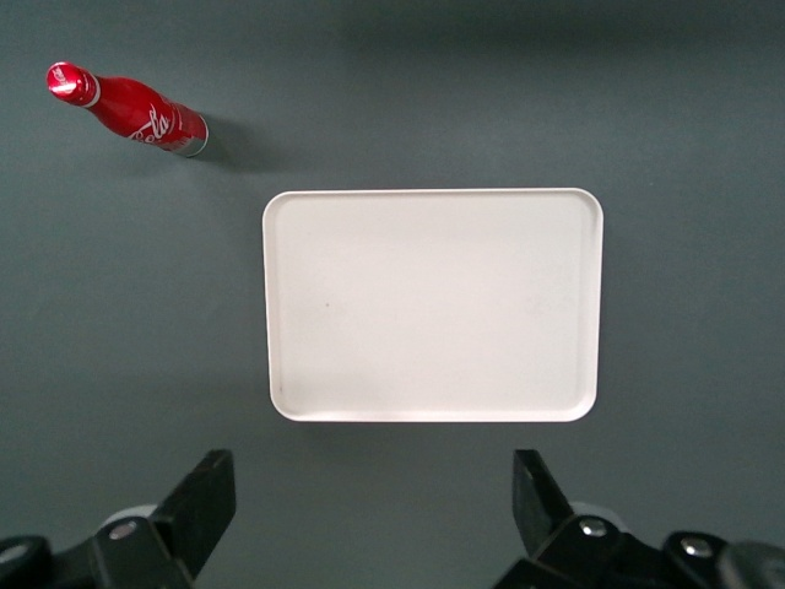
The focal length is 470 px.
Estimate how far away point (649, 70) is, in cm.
50.9
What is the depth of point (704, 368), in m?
0.544
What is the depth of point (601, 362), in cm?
54.7
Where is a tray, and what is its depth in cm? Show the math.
Location: (423, 306)
Edge pixels: (266, 305), (599, 305)
Apparent size = 599 - 266 = 333 px
Actual size: about 38.1 cm
Depth = focal length * actual size / apparent size = 470 * 38.1 / 333 = 53.8 cm
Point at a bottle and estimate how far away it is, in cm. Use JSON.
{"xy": [126, 104], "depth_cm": 39.9}
